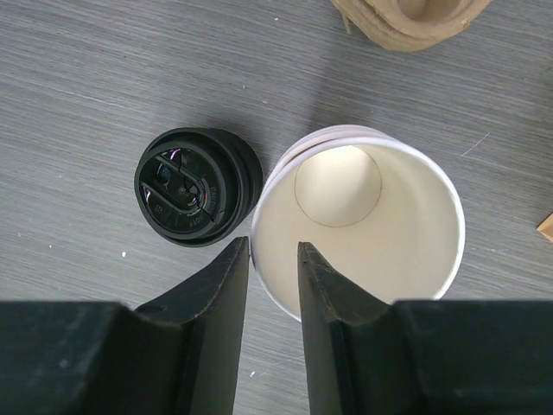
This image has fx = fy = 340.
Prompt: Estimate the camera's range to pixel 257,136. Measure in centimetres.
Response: 29 cm.

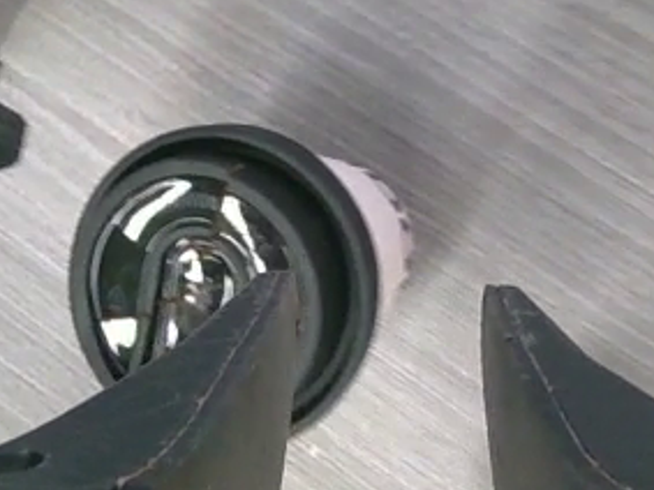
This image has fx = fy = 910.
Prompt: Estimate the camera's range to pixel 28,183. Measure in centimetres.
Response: 39 cm.

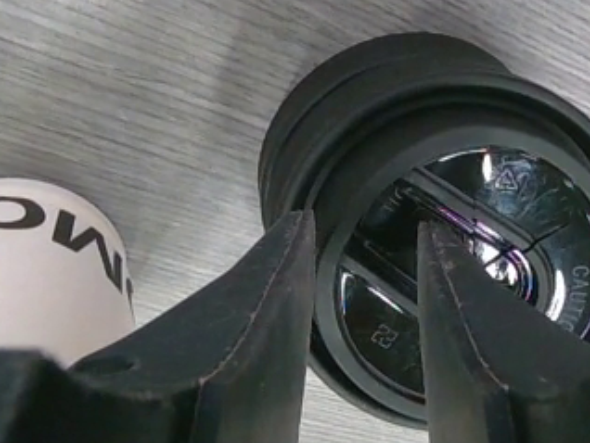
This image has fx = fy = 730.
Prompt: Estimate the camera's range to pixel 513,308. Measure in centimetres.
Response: 9 cm.

